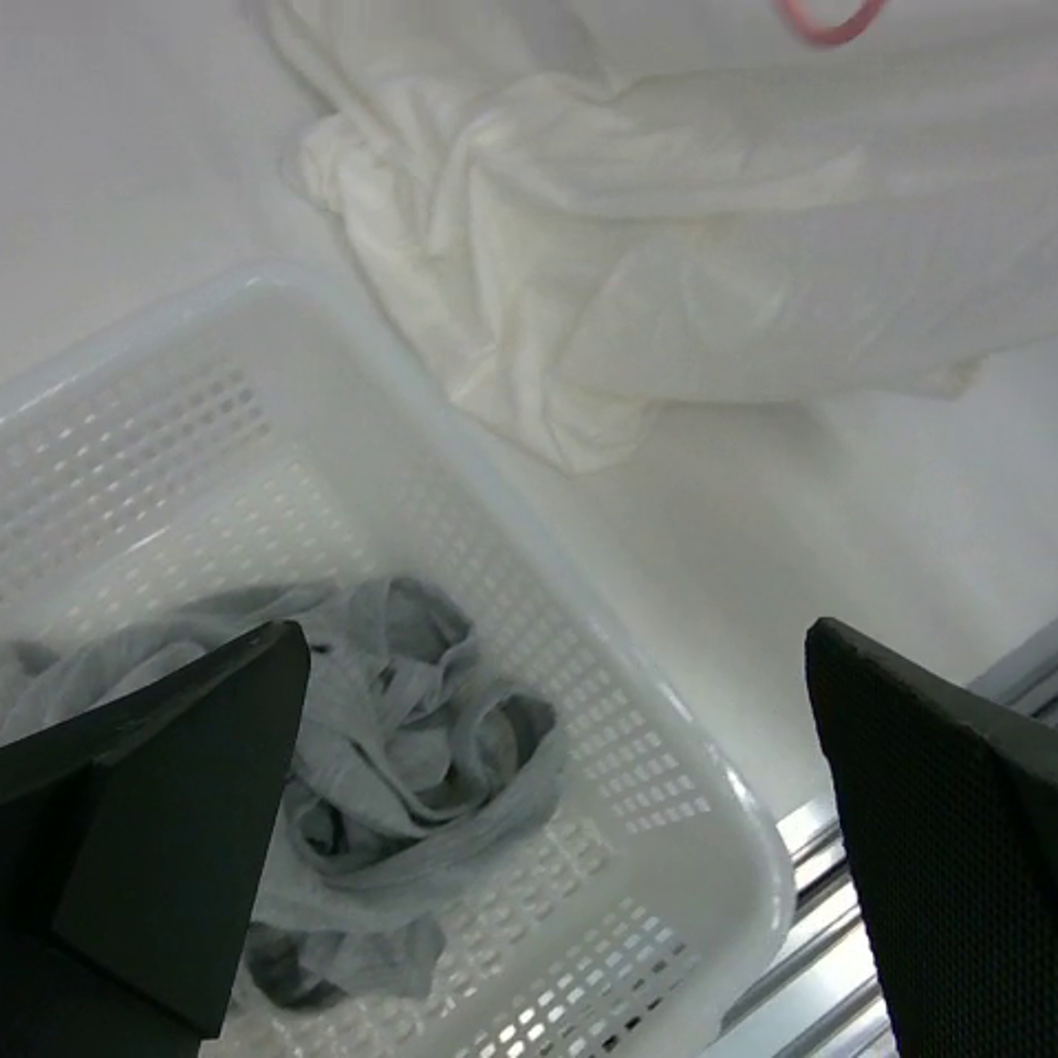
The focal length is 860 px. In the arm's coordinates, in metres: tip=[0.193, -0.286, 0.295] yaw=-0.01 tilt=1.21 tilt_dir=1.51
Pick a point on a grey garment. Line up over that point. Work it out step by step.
Grey garment: pixel (426, 770)
Going straight down, the gripper lands at: (481, 757)
Offset right in the image ≈ -0.024 m
Offset up in the image ≈ -0.005 m
Image right, in the arm's axes = (cos(yaw), sin(yaw)) = (cos(-0.01), sin(-0.01)) = (1.000, -0.010)
Image up, in the arm's axes = (-sin(yaw), cos(yaw)) = (0.010, 1.000)
Move = offset right · image right + offset up · image up = -0.024 · (1.000, -0.010) + (-0.005) · (0.010, 1.000) = (-0.024, -0.005) m
Target = tip + move = (0.193, -0.286) + (-0.024, -0.005) = (0.169, -0.291) m
Length of the move = √((-0.024)² + (-0.005)²) = 0.025 m
Lined up already (within 0.02 m)? 0.025 ≥ 0.02, so no
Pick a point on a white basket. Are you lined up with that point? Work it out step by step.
White basket: pixel (250, 435)
Going straight down, the gripper lands at: (481, 757)
Offset right in the image ≈ -0.118 m
Offset up in the image ≈ 0.153 m
Image right, in the arm's axes = (cos(yaw), sin(yaw)) = (cos(-0.01), sin(-0.01)) = (1.000, -0.010)
Image up, in the arm's axes = (-sin(yaw), cos(yaw)) = (0.010, 1.000)
Move = offset right · image right + offset up · image up = -0.118 · (1.000, -0.010) + 0.153 · (0.010, 1.000) = (-0.116, 0.154) m
Target = tip + move = (0.193, -0.286) + (-0.116, 0.154) = (0.077, -0.132) m
Length of the move = √((-0.116)² + 0.154²) = 0.193 m
Lined up (within 0.02 m)? 0.193 ≥ 0.02, so no
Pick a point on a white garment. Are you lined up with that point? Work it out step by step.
White garment: pixel (611, 219)
Going straight down, the gripper lands at: (481, 757)
Offset right in the image ≈ 0.062 m
Offset up in the image ≈ 0.281 m
Image right, in the arm's axes = (cos(yaw), sin(yaw)) = (cos(-0.01), sin(-0.01)) = (1.000, -0.010)
Image up, in the arm's axes = (-sin(yaw), cos(yaw)) = (0.010, 1.000)
Move = offset right · image right + offset up · image up = 0.062 · (1.000, -0.010) + 0.281 · (0.010, 1.000) = (0.065, 0.280) m
Target = tip + move = (0.193, -0.286) + (0.065, 0.280) = (0.258, -0.006) m
Length of the move = √(0.065² + 0.280²) = 0.287 m
Lined up (within 0.02 m)? 0.287 ≥ 0.02, so no
